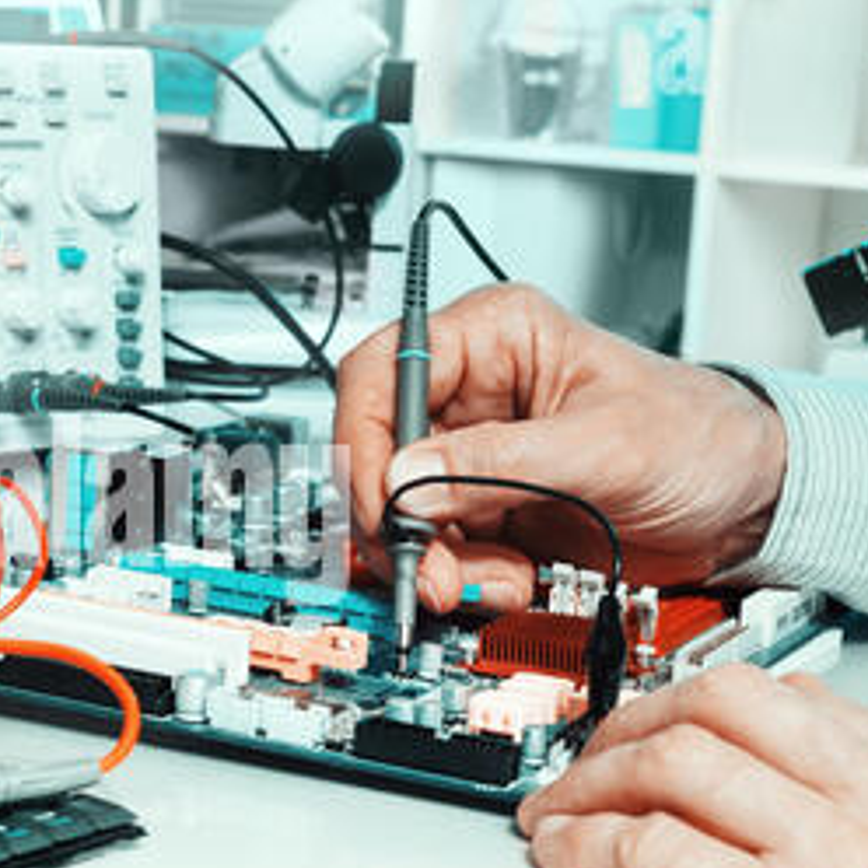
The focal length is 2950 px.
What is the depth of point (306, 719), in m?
0.801
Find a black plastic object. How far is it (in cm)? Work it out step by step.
Pixel: (439, 750)
Endpoints: (358, 736), (519, 768)
Apparent size = sqrt((519 - 358)^2 + (768 - 736)^2) = 164 px
Real size: about 4.3 cm
Distance from the camera = focal length * real size / apparent size = 2950 * 4.3 / 164 = 77.3 cm
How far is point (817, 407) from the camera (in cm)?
92.6
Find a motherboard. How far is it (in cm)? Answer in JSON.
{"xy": [313, 635], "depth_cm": 82.7}
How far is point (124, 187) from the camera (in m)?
1.177
